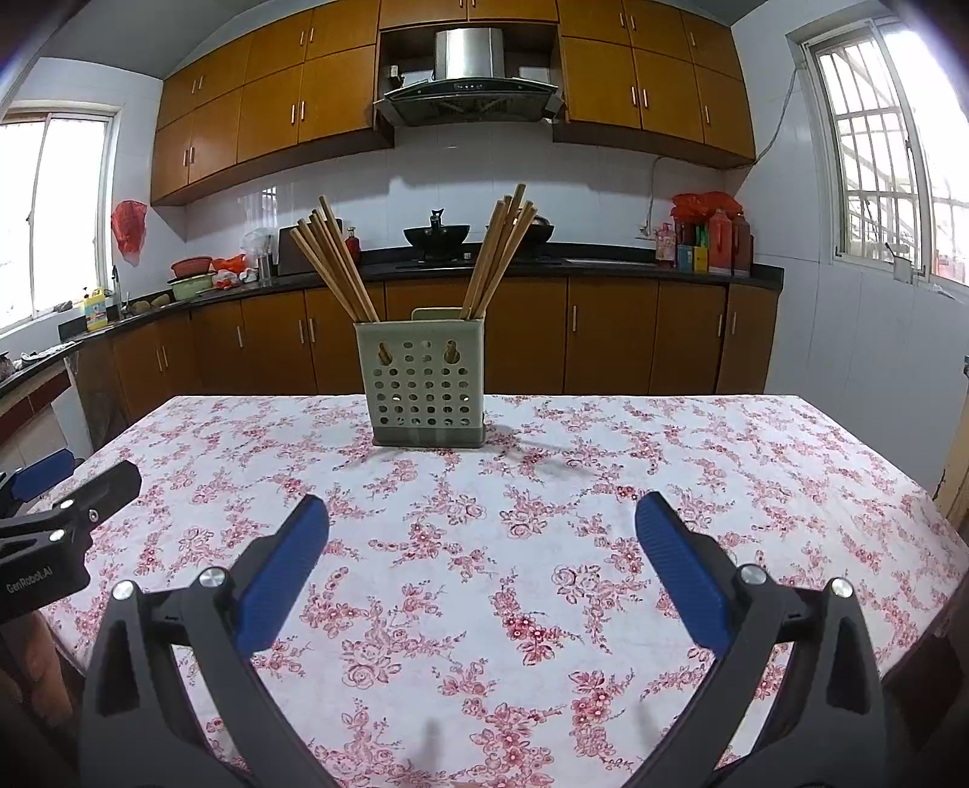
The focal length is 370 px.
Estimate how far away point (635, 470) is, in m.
0.35
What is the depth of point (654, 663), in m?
0.16
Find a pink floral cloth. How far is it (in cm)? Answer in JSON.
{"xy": [482, 625], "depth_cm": 19.8}
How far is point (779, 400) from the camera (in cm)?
50.7
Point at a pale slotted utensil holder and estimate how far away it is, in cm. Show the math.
Pixel: (425, 400)
Opposite edges: (419, 309), (420, 447)
Span in pixels = √((420 − 419)² + (447 − 309)²) = 138 px
True span ≈ 15.3 cm
Depth = focal length × true span ÷ span in pixels = 370 × 15.3 ÷ 138 = 41.0 cm
